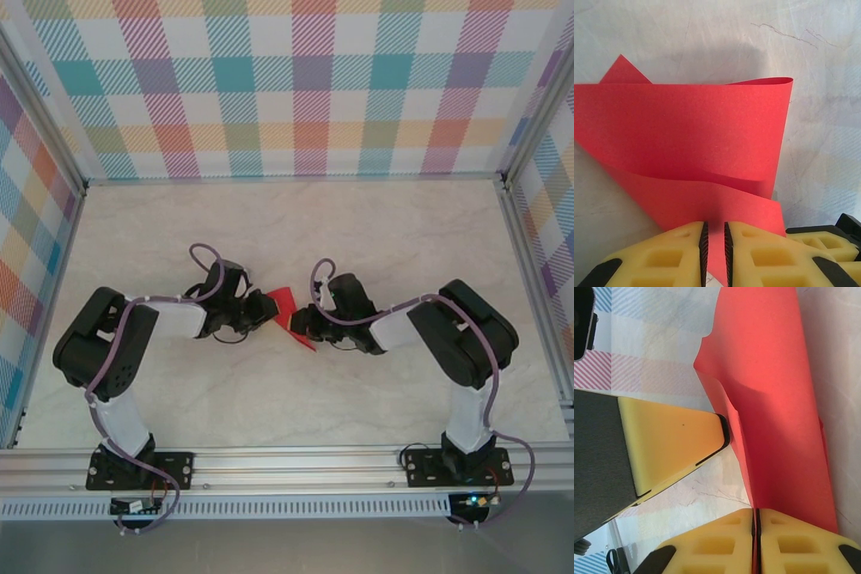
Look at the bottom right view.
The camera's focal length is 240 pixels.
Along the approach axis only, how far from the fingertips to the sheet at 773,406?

approximately 12 millimeters

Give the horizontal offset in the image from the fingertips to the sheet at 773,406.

right by 6 millimeters

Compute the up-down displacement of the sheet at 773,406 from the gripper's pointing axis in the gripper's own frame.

up by 43 millimeters

